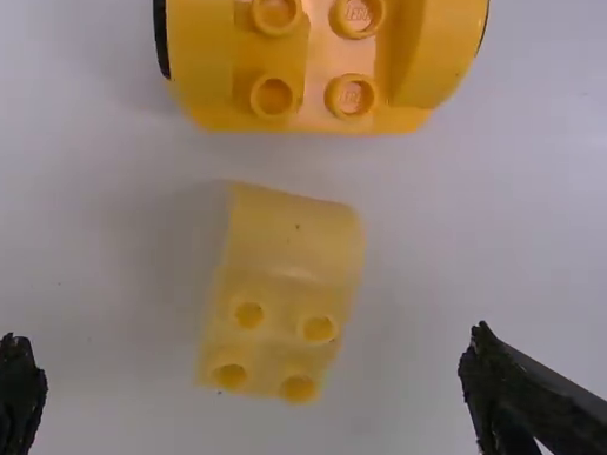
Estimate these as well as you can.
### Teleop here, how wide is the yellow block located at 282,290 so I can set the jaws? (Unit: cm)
approx. 3.1 centimetres

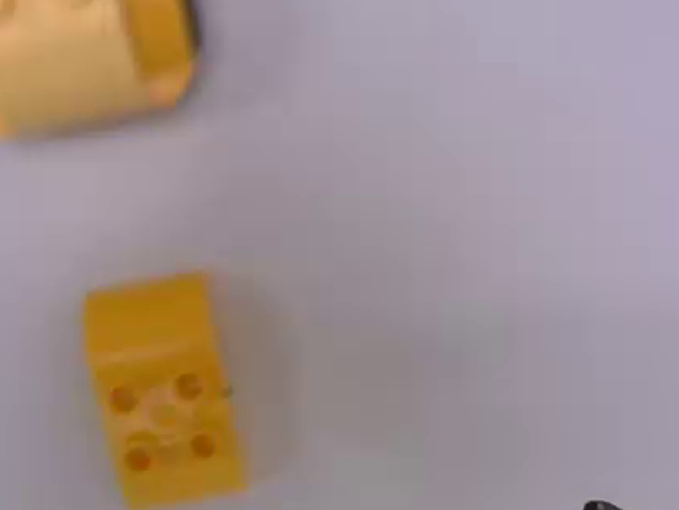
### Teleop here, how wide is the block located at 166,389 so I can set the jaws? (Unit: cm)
approx. 3.0 centimetres

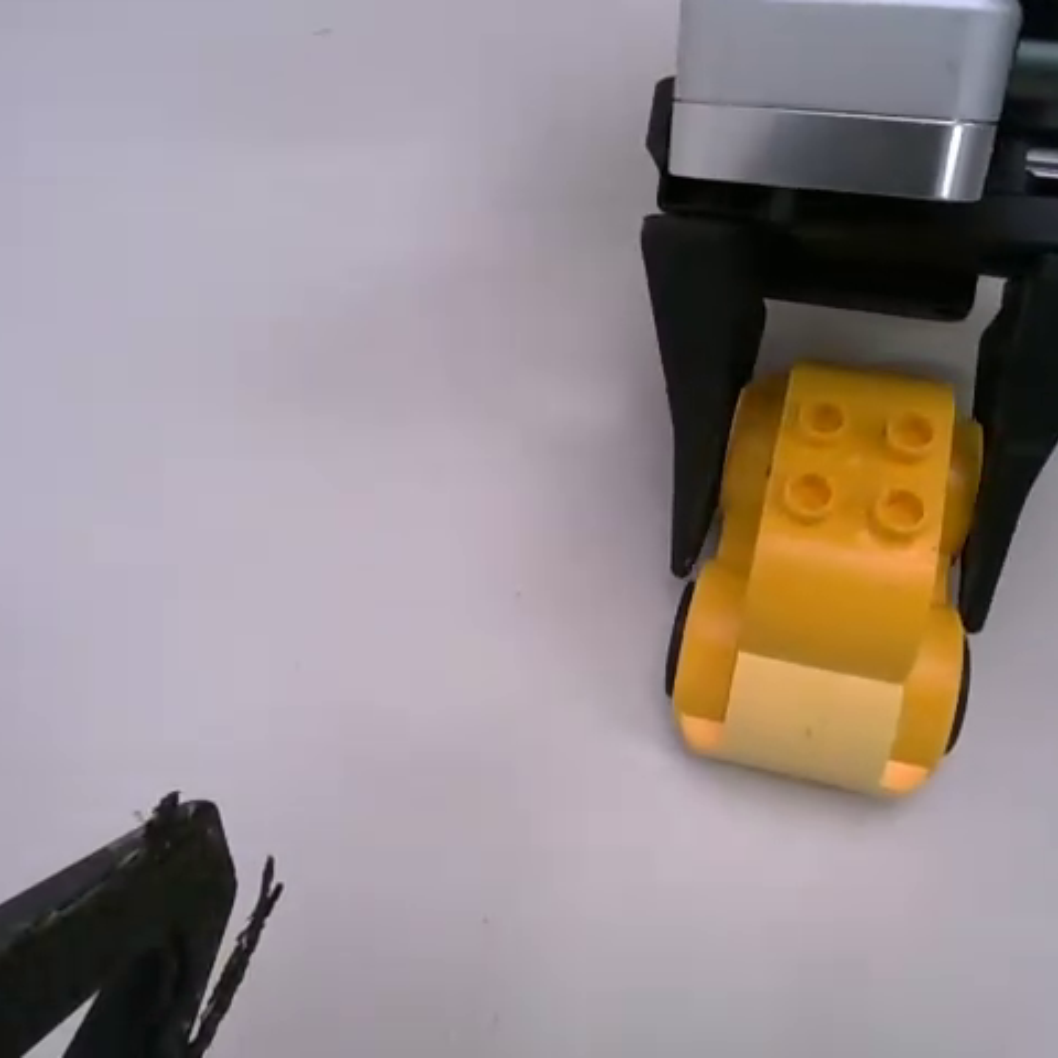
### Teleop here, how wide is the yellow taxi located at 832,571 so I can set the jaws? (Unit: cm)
approx. 5.0 centimetres

